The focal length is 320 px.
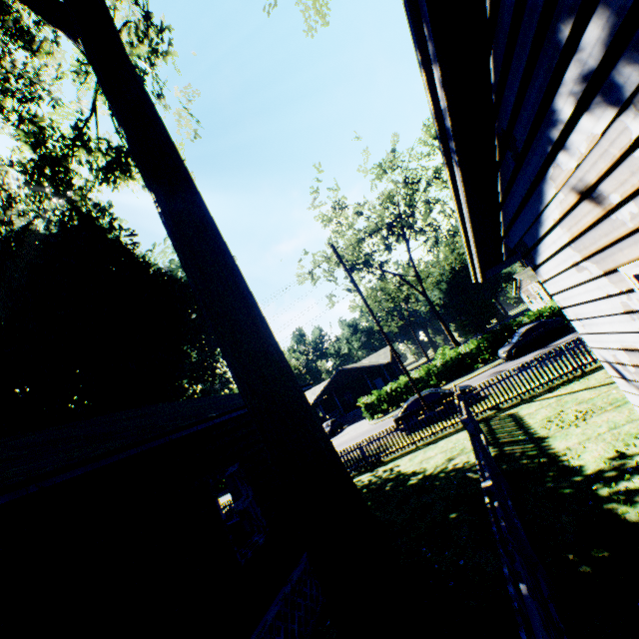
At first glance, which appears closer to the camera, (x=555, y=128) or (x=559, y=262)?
(x=555, y=128)

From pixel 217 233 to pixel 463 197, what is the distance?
11.6ft

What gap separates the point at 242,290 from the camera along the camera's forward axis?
181 inches

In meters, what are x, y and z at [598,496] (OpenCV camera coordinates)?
(5.13, 3.26, 5.87)

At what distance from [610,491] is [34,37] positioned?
16.3m

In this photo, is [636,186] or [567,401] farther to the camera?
[567,401]

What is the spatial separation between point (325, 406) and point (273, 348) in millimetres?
45305

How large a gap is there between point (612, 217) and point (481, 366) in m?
28.2

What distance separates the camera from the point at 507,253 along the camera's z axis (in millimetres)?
5660

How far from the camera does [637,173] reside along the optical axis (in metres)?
2.25

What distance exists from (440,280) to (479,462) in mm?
65504

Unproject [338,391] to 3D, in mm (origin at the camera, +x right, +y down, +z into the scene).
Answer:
(2883, 10719, 47312)

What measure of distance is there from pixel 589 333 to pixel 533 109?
128 inches

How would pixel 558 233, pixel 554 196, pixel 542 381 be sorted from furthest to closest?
pixel 542 381 → pixel 558 233 → pixel 554 196

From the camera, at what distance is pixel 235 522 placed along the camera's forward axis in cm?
928

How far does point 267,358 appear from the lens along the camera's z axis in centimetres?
433

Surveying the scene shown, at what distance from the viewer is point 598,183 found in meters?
2.65

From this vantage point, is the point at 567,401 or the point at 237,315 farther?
the point at 567,401

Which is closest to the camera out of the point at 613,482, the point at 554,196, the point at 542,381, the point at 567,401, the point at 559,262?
the point at 554,196

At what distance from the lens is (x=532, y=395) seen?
13406 mm

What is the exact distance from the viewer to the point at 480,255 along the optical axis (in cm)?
548

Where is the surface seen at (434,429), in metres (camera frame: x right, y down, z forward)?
(5.38, 5.14, 14.90)

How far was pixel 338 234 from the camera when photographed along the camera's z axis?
3178 cm
